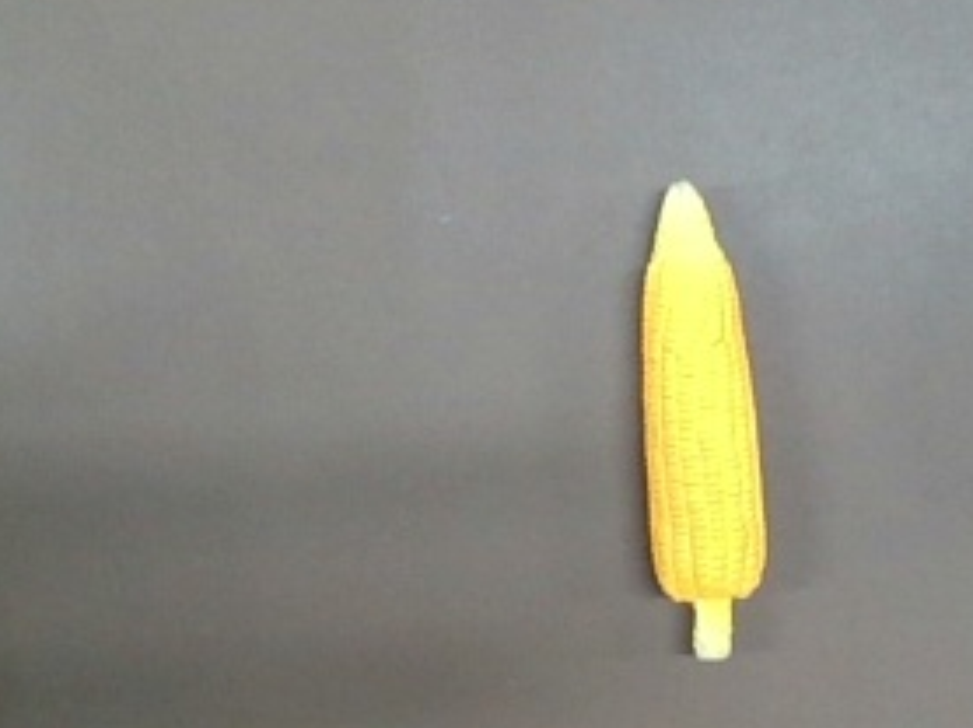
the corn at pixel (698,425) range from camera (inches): 22.7
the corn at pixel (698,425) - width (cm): 4.9
